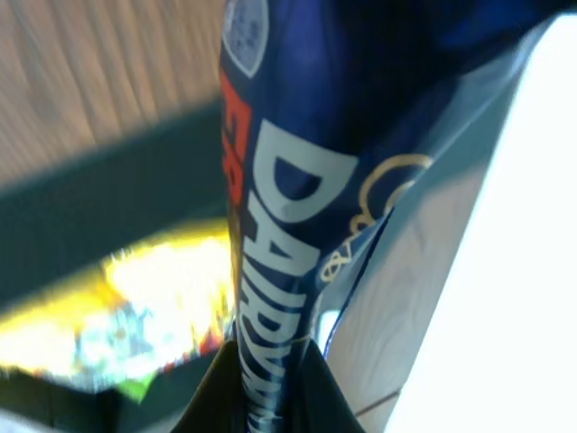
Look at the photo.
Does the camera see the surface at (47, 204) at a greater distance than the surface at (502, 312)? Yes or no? no
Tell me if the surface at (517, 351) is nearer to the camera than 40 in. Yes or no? yes
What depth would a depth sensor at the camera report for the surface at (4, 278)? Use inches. 7.2
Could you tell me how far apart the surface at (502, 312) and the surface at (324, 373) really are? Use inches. 22.6
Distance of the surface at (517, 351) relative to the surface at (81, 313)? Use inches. 22.9
